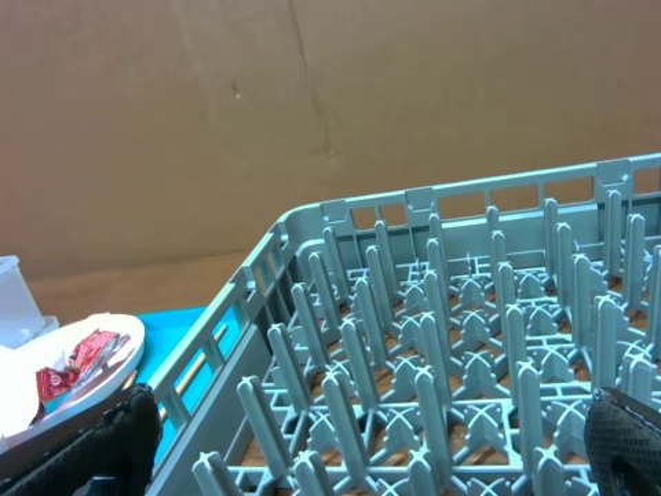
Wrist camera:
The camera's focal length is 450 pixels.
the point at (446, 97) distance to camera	0.53 metres
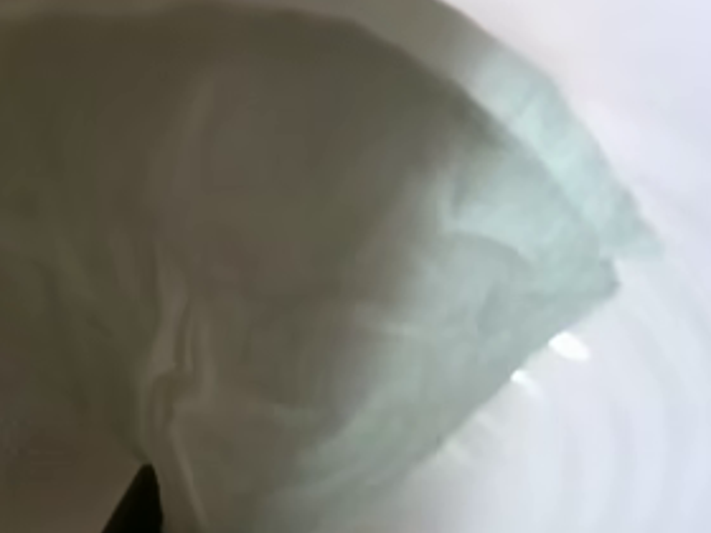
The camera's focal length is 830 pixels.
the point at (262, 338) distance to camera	0.09 metres
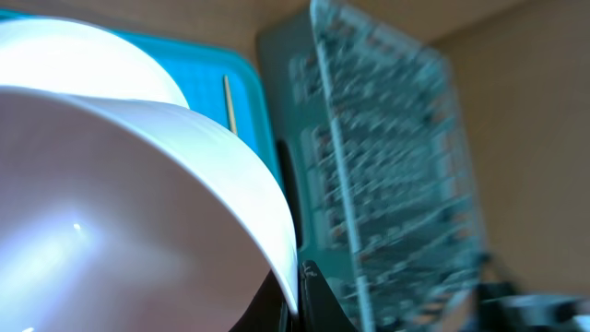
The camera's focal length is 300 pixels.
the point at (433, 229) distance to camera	0.62 metres
